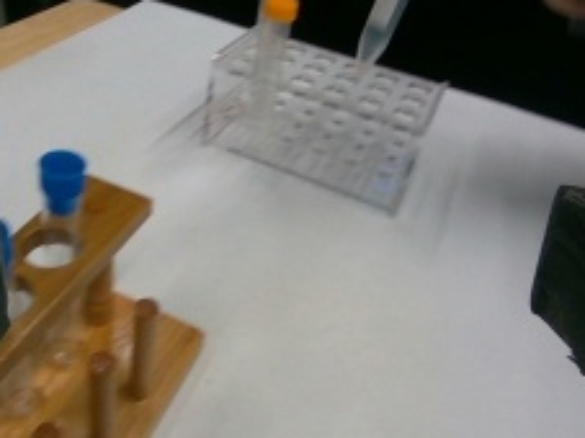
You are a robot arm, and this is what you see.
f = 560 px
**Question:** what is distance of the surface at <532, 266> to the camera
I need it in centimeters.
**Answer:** 39.1 centimeters

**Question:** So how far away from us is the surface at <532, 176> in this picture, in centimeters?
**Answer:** 48.3 centimeters

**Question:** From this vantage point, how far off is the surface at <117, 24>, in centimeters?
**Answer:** 57.1 centimeters

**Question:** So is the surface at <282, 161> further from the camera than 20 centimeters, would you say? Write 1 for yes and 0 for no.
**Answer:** 1

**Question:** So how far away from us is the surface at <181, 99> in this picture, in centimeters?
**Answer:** 47.5 centimeters

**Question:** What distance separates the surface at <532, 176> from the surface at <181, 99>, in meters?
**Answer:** 0.297 meters

